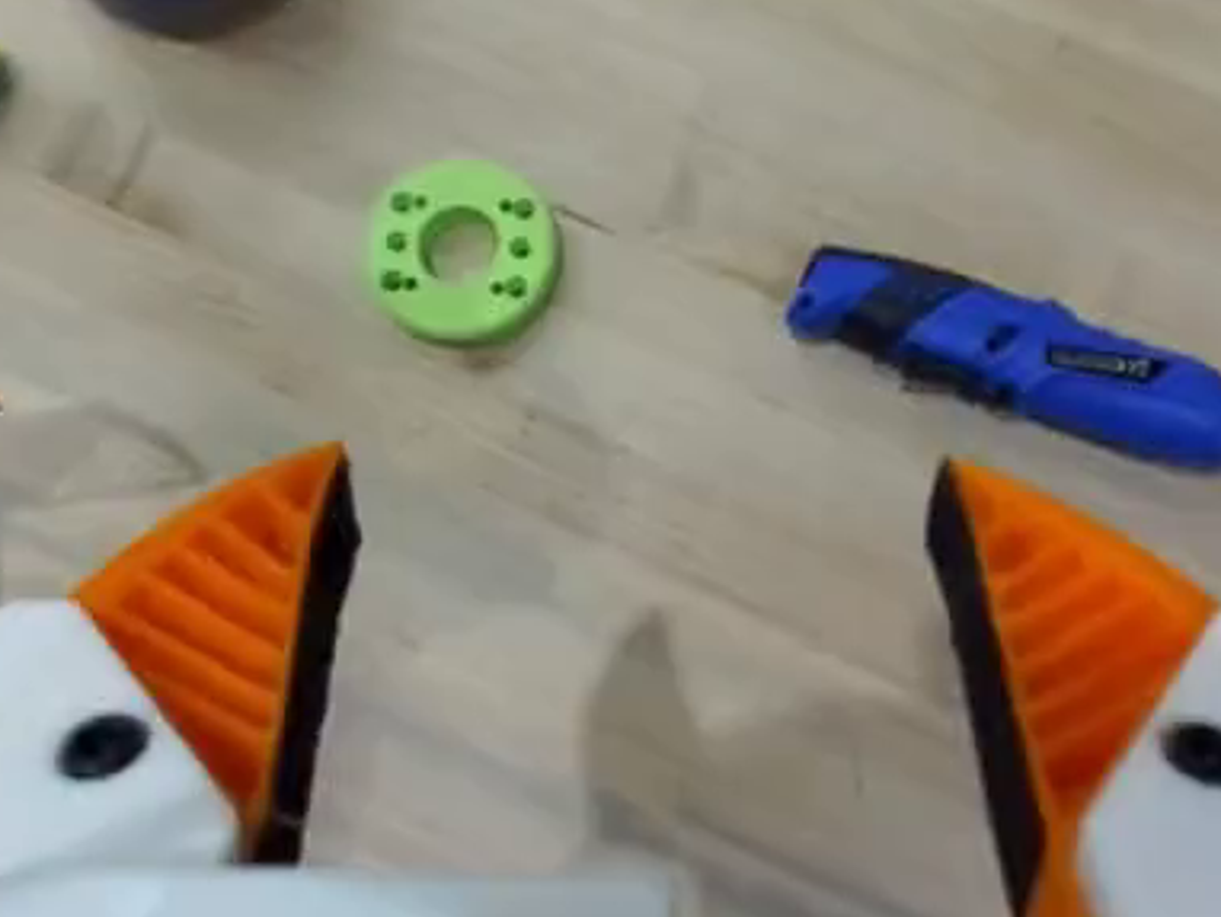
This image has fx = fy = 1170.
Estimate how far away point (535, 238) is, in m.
0.535
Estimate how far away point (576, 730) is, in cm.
50.5
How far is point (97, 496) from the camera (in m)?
0.537
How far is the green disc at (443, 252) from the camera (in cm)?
54.1
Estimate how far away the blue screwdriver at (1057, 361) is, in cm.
50.1
